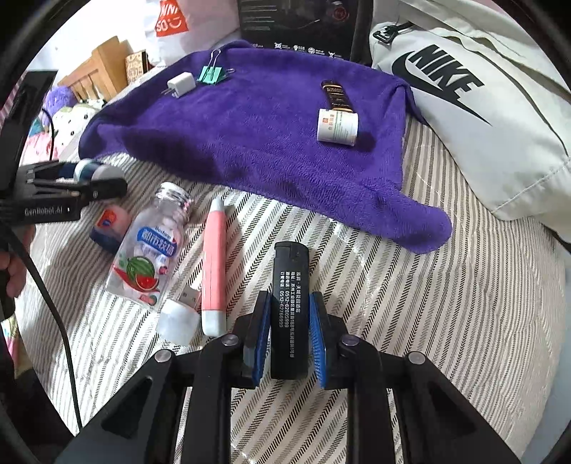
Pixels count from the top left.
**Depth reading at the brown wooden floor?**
No brown wooden floor visible.

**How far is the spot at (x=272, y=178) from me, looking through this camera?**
12.8 cm.

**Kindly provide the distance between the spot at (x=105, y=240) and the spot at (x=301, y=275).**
15.0 cm.

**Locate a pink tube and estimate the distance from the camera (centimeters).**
(x=213, y=264), 12.0 cm

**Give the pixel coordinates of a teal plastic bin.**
No teal plastic bin in view.

